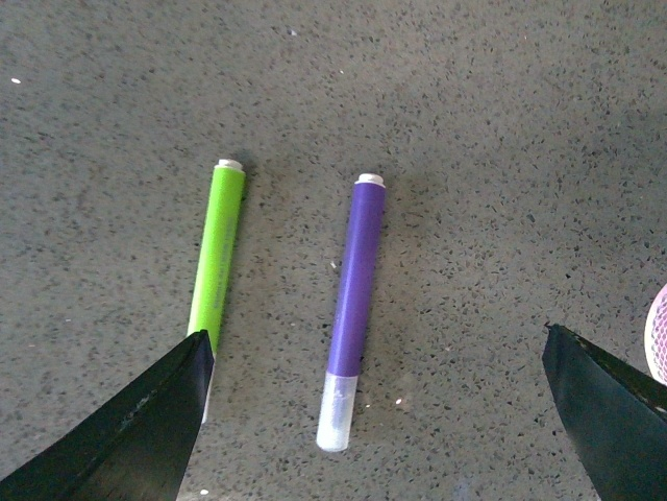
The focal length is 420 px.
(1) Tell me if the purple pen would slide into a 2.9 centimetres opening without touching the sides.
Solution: yes
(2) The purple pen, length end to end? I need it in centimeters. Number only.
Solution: 13.1
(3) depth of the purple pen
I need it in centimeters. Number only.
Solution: 19.1
